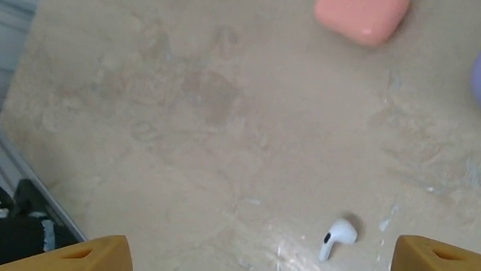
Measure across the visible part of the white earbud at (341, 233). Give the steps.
True size ≈ 2.3 cm
Edge pixels: (322, 246), (353, 226)
Size in pixels = sqrt((353 - 322)^2 + (246 - 226)^2) = 37 px
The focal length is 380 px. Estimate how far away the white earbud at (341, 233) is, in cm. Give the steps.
Distance = focal length * true size / size in pixels = 380 * 2.3 / 37 = 23.6 cm
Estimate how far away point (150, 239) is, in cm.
34.4
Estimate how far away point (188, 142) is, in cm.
33.5
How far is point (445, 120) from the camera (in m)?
0.217
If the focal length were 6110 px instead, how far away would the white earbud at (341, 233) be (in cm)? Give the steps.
Distance = focal length * true size / size in pixels = 6110 * 2.3 / 37 = 379.8 cm
